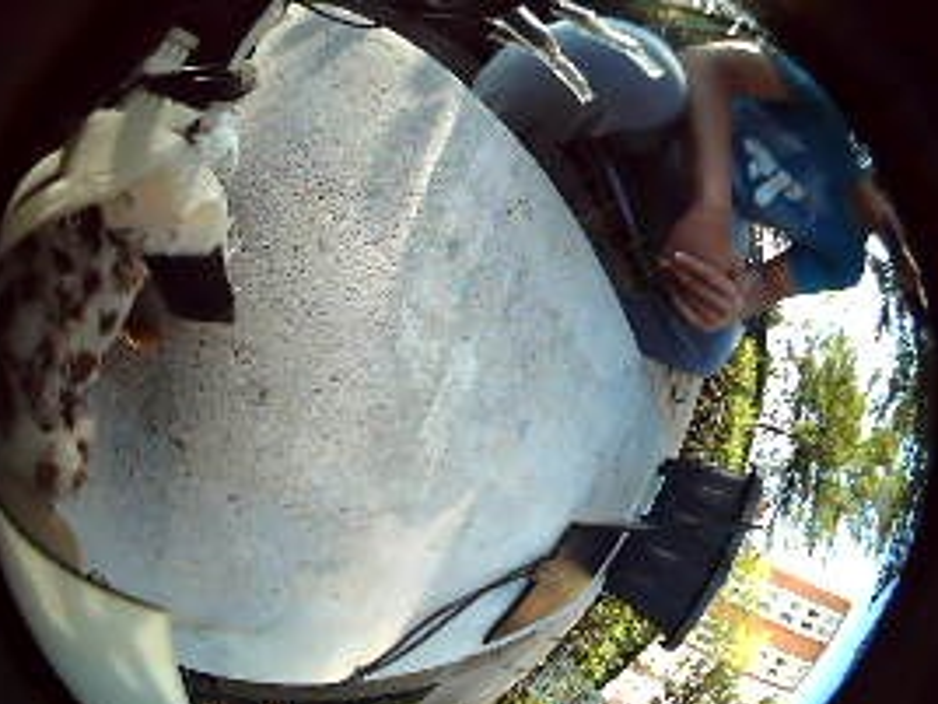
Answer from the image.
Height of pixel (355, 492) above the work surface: 0 centimeters
